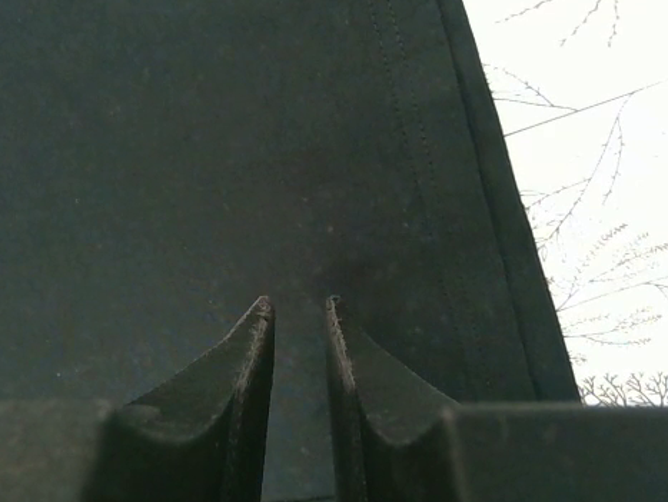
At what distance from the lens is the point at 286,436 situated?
211mm

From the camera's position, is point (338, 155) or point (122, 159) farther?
point (122, 159)

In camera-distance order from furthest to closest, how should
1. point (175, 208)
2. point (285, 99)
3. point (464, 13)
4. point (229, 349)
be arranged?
point (175, 208) → point (285, 99) → point (464, 13) → point (229, 349)

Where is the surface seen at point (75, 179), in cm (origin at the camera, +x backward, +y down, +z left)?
(-21.1, -2.8, 10.0)

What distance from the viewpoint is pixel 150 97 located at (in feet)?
0.634

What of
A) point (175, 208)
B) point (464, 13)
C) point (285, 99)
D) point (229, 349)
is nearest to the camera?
point (229, 349)

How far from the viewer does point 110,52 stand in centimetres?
19.3

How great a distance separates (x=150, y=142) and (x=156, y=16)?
43mm

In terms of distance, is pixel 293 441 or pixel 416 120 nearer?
pixel 416 120

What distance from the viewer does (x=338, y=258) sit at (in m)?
0.188

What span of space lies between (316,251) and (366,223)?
0.020 m

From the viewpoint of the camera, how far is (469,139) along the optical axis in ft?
0.547

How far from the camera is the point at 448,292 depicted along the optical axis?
180mm

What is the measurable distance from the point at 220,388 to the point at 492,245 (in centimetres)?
11.1

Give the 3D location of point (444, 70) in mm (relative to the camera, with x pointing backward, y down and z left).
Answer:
(-164, -53, -32)

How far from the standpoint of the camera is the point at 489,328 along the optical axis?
0.178 metres

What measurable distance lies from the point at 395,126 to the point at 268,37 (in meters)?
0.050

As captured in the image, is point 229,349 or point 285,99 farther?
point 285,99

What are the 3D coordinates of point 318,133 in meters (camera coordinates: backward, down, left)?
(-0.180, -0.038, 0.005)

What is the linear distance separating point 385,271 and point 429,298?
1.6cm

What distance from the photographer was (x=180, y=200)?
20.0cm

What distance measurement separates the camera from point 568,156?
0.529ft

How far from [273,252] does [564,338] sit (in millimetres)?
96
